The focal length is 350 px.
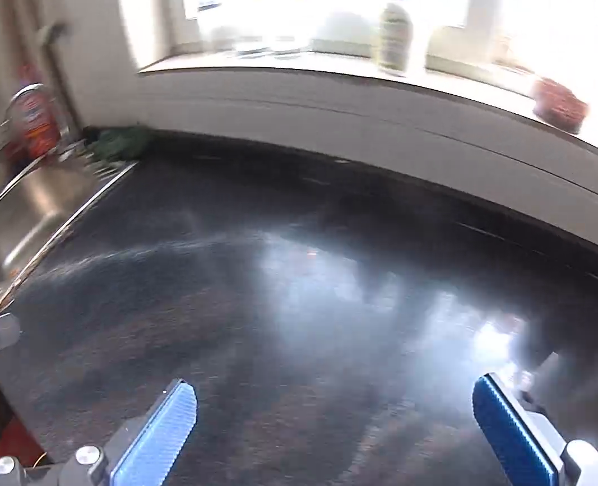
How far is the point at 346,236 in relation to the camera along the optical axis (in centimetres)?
43.0

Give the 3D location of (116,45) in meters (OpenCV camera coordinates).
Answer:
(-0.363, -0.395, 0.524)

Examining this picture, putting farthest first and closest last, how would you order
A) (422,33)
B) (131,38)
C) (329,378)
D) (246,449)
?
(131,38)
(422,33)
(329,378)
(246,449)

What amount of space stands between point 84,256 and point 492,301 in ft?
1.836

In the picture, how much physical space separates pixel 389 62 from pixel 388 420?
0.401 m

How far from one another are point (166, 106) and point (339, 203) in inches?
15.22

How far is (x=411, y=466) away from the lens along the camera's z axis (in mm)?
233

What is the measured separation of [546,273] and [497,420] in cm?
38.9

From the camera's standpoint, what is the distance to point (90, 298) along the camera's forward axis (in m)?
0.393

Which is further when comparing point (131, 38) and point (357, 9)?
point (131, 38)

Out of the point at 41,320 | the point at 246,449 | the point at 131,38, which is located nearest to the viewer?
the point at 246,449

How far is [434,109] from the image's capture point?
0.370 meters

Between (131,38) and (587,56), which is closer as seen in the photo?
(587,56)

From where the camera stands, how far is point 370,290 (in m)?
0.368

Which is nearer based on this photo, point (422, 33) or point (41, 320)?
point (422, 33)

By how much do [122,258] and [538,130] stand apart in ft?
1.820

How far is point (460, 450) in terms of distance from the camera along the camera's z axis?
235mm

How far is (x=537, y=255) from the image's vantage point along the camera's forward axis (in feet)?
1.267

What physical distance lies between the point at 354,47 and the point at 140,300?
17.66 inches

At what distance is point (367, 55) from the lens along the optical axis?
1.457ft

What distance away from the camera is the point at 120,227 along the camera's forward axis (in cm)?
48.7

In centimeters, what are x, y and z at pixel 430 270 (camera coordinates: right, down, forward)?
(15.3, 3.0, 38.2)

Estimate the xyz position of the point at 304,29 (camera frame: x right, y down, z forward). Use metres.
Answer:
(-0.001, -0.321, 0.445)
